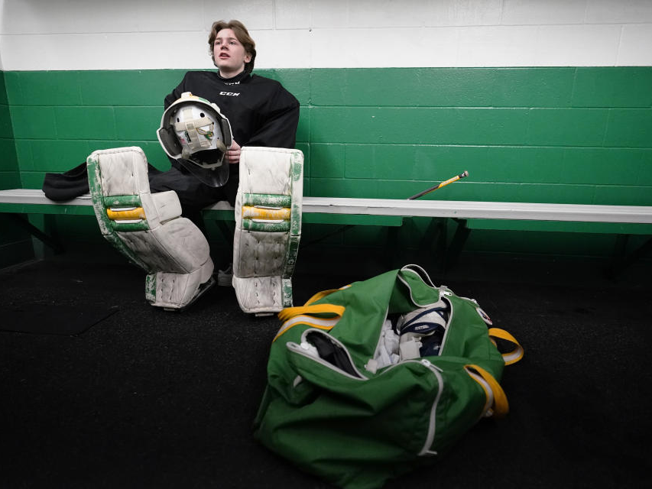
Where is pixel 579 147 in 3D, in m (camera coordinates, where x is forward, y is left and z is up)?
(1.93, -1.43, 0.54)

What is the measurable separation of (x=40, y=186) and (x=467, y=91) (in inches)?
108

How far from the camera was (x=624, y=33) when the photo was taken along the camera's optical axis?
1.78 meters

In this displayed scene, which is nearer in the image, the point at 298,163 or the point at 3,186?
the point at 298,163

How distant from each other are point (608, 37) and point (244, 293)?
89.5 inches

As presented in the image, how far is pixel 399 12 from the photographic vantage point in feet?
6.05

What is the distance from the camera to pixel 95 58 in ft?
6.61

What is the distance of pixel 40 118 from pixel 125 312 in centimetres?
154

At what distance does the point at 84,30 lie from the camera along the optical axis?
1.99 meters

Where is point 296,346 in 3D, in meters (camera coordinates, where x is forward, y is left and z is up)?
(0.83, 0.07, -0.25)

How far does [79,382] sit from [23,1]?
2333 mm

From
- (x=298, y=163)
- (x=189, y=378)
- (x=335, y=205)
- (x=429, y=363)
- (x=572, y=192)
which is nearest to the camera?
(x=429, y=363)

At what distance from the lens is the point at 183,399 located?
983 millimetres

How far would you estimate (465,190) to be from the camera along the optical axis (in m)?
2.04

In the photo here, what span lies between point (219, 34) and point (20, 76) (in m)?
1.47

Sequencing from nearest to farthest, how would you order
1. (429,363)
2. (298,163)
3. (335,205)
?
(429,363) < (298,163) < (335,205)

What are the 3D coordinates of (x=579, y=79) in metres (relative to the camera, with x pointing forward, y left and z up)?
(1.84, -1.36, 0.89)

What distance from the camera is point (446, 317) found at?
1171 mm

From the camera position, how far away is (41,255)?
2299 millimetres

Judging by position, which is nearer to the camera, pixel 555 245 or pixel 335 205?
pixel 335 205

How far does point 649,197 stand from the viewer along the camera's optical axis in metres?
1.94

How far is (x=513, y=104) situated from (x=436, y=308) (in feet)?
4.53

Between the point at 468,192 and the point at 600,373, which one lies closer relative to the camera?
the point at 600,373
